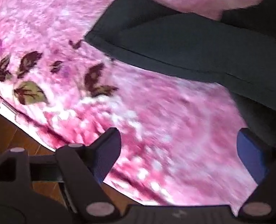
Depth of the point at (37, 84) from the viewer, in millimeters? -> Maybe 461 mm.
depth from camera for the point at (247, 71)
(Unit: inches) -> It's 13.4 in away.
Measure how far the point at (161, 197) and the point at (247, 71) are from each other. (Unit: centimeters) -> Best guess: 21.9 cm.
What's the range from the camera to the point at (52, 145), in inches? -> 17.2 in or so.
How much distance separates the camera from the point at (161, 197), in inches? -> Close to 15.2 in.
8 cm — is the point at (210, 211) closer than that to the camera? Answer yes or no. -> yes
